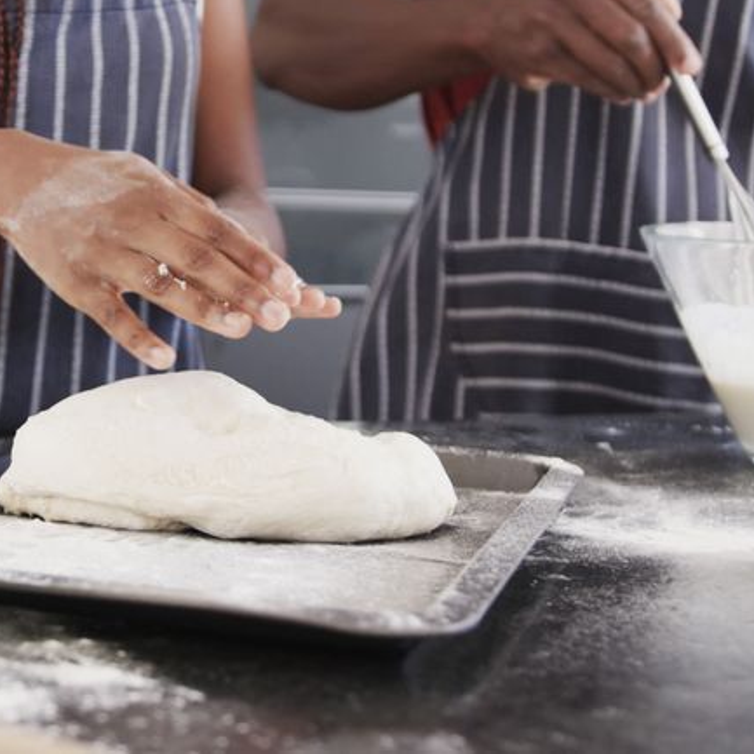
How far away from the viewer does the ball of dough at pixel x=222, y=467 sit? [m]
1.211 meters.
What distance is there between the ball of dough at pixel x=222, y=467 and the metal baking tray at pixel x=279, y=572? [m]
My estimate is 0.082 meters.
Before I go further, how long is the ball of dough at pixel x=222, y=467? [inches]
It comes to about 8.5 inches.
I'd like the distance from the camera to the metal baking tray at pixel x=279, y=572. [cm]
Estimated at 114.6 centimeters.
